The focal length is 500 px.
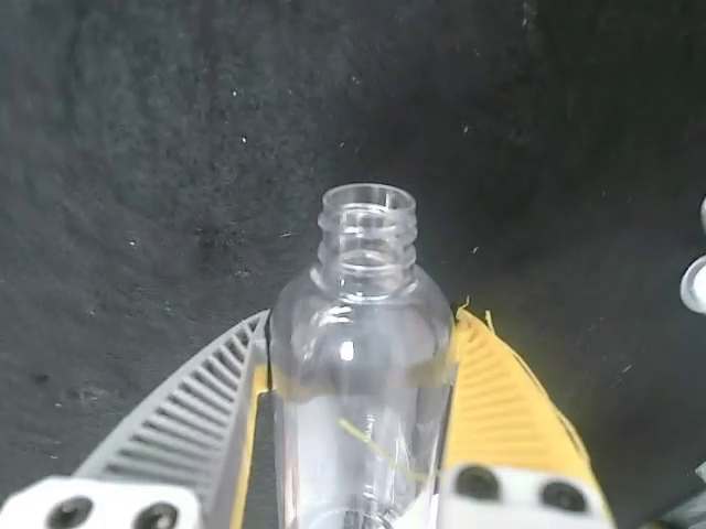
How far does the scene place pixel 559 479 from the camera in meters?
0.077

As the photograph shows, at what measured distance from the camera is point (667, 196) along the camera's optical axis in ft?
0.495

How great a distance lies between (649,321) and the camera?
0.172 metres

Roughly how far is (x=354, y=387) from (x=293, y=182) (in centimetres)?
6.4

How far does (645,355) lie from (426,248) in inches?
3.63

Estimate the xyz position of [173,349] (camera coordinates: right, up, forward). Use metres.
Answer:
(-0.057, -0.031, 0.171)

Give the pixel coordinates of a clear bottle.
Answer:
(362, 375)

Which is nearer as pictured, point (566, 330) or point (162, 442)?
point (162, 442)

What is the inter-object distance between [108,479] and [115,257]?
9.0cm

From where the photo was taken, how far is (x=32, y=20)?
125 millimetres

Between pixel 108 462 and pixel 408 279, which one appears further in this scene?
pixel 408 279

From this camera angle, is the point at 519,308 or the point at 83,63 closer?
the point at 83,63

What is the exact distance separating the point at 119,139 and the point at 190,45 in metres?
0.032

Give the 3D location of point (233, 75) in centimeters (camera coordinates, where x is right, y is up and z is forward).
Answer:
(-2.8, 4.8, 13.2)

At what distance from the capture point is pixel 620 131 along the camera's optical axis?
142 mm

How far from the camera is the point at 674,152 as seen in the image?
0.145 meters

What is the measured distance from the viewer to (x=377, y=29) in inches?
5.05

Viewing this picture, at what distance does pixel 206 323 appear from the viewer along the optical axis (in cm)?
16.7
